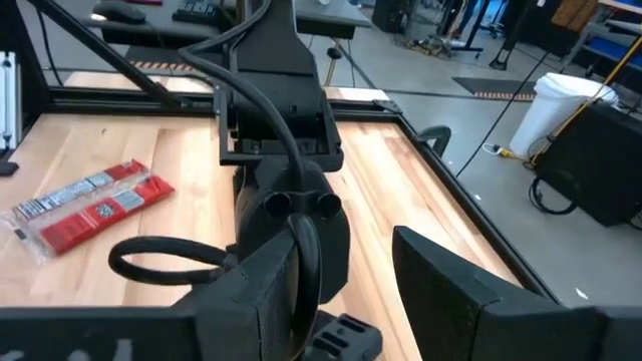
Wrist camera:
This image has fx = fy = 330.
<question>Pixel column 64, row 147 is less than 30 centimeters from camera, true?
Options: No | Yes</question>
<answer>No</answer>
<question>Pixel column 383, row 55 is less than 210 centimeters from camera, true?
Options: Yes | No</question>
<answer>No</answer>
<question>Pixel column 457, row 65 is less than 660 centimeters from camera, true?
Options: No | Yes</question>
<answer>Yes</answer>
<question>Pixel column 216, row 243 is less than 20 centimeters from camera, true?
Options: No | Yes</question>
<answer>No</answer>
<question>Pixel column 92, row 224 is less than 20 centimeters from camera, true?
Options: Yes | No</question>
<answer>No</answer>
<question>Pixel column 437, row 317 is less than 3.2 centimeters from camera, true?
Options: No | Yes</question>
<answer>No</answer>
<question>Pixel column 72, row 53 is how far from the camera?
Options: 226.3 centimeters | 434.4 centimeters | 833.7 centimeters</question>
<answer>226.3 centimeters</answer>
